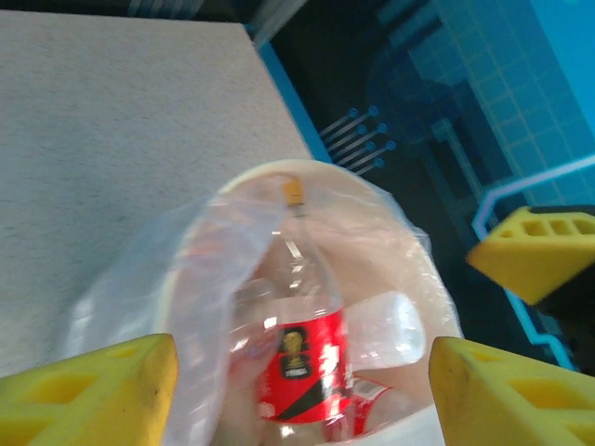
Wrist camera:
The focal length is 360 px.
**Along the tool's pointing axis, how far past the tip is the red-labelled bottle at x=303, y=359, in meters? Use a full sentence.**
The axial distance from the jaws to the red-labelled bottle at x=303, y=359 is 0.095 meters.

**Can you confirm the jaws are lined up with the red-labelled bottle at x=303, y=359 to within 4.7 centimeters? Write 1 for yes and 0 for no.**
0

